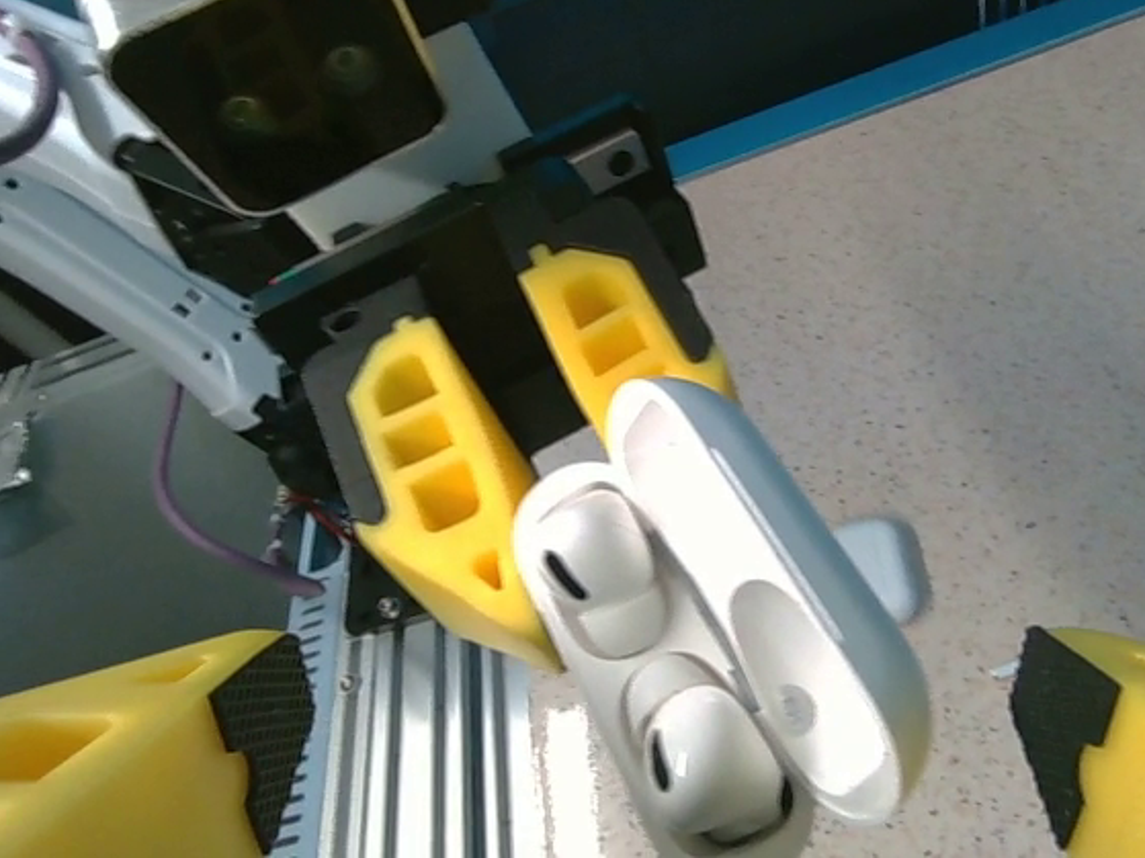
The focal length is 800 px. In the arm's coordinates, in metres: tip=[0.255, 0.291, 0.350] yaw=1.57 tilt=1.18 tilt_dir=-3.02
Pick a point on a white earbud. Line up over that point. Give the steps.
White earbud: at (597, 562)
Spot straight below the gripper: (678, 695)
Gap right in the image ≈ -0.009 m
Gap up in the image ≈ 0.015 m
Image right, in the arm's axes = (cos(yaw), sin(yaw)) = (cos(1.57), sin(1.57)) = (0.001, 1.000)
Image up, in the arm's axes = (-sin(yaw), cos(yaw)) = (-1.000, 0.001)
Move = gap right * image right + gap up * image up = -0.009 * (0.001, 1.000) + 0.015 * (-1.000, 0.001) = (-0.015, -0.009) m
Goal = tip + move = (0.255, 0.291) + (-0.015, -0.009) = (0.240, 0.282) m
Length of the move = sqrt((-0.015)^2 + (-0.009)^2) = 0.017 m
Already lined up (within 0.02 m)? 0.017 < 0.02, so yes
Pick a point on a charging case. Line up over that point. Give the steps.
Charging case: at (771, 603)
Spot straight below the gripper: (678, 695)
Gap right in the image ≈ 0.014 m
Gap up in the image ≈ 0.006 m
Image right, in the arm's axes = (cos(yaw), sin(yaw)) = (cos(1.57), sin(1.57)) = (0.001, 1.000)
Image up, in the arm's axes = (-sin(yaw), cos(yaw)) = (-1.000, 0.001)
Move = gap right * image right + gap up * image up = 0.014 * (0.001, 1.000) + 0.006 * (-1.000, 0.001) = (-0.006, 0.014) m
Goal = tip + move = (0.255, 0.291) + (-0.006, 0.014) = (0.249, 0.305) m
Length of the move = sqrt((-0.006)^2 + 0.014^2) = 0.015 m
Already lined up (within 0.02 m)? 0.015 < 0.02, so yes
